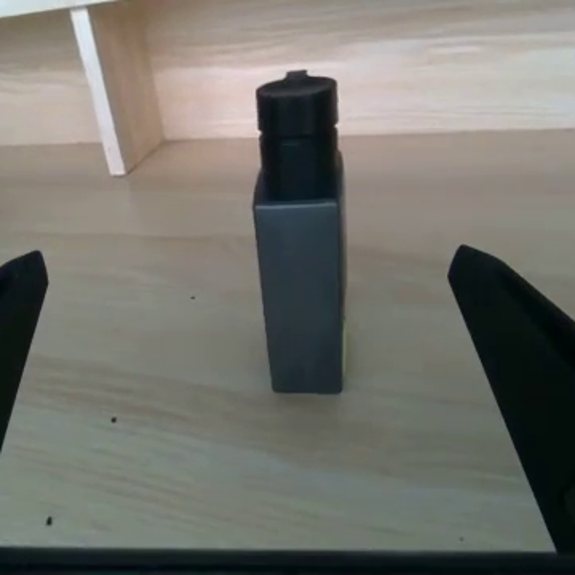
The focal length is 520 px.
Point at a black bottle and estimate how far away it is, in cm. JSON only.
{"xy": [299, 189], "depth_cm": 19.1}
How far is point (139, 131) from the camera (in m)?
0.55
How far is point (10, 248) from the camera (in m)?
0.42
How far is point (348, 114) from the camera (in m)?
0.50
